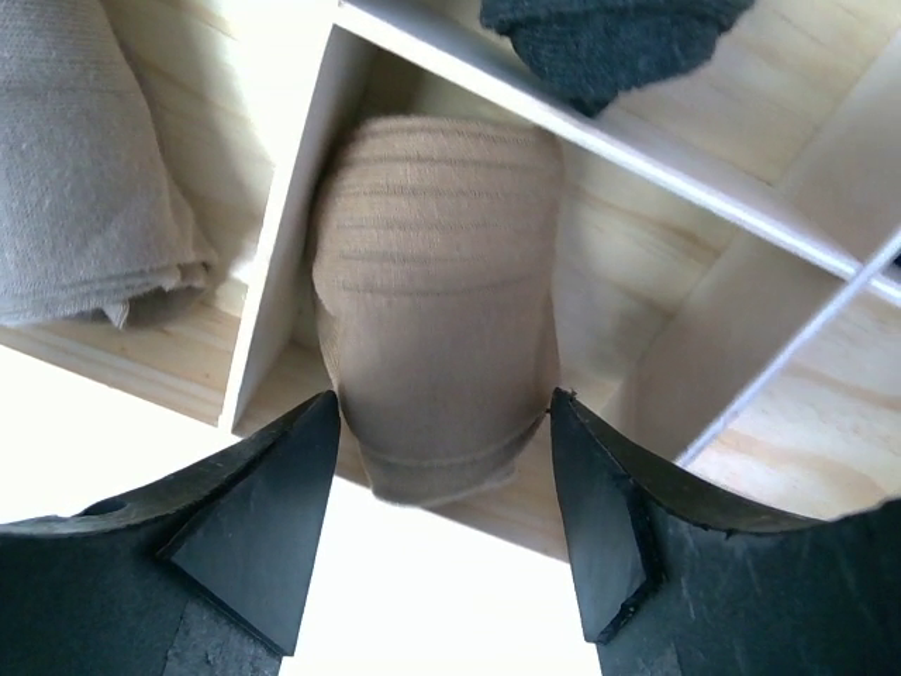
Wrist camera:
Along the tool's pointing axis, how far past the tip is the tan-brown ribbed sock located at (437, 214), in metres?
0.010 metres

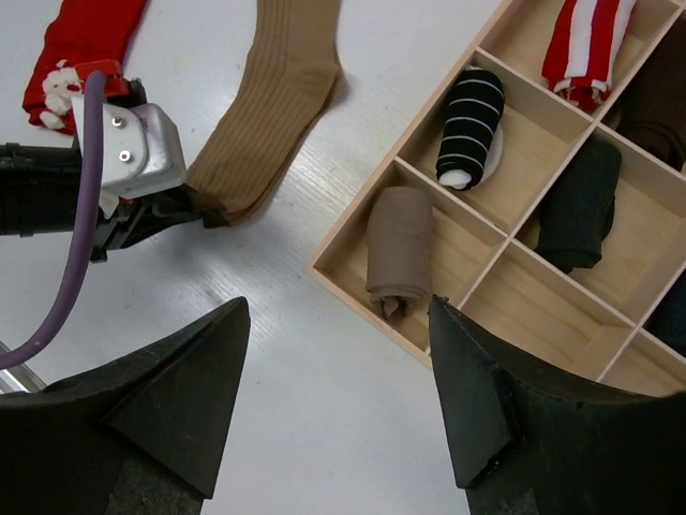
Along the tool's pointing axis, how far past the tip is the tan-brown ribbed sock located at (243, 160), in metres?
0.234 metres

